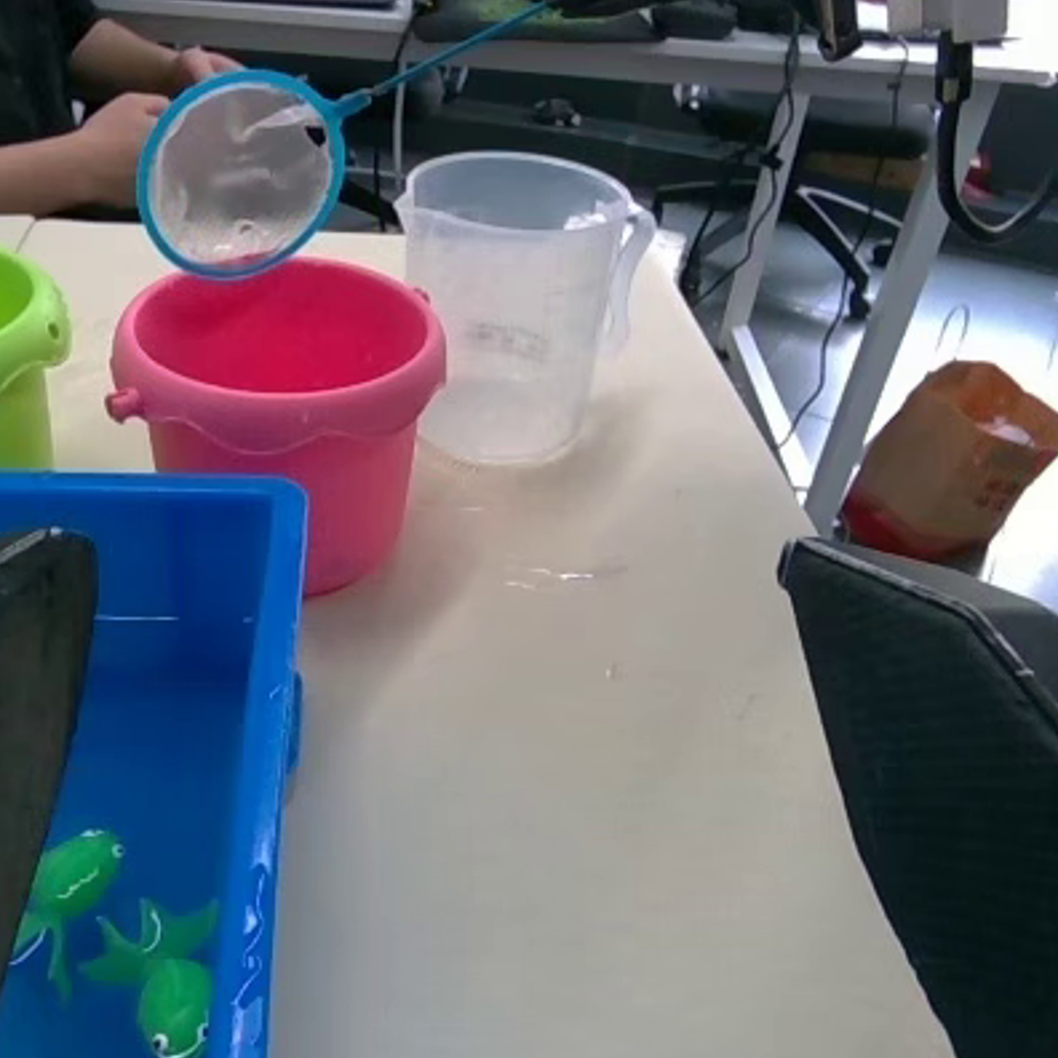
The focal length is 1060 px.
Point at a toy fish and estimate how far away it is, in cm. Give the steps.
Location: (174, 984)
Endpoints: (144, 1034), (150, 903)
Span in pixels = sqrt((150 - 144)**2 + (1034 - 903)**2) = 131 px
Physical span ~ 2.9 cm
Distance from the camera = focal length * physical span / span in pixels = 1060 * 2.9 / 131 = 23.5 cm
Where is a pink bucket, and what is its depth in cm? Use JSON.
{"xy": [297, 370], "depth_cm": 39.8}
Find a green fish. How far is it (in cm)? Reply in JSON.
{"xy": [73, 877], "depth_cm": 24.3}
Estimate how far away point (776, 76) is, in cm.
103.1
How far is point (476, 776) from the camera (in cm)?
32.0
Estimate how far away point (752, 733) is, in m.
0.336
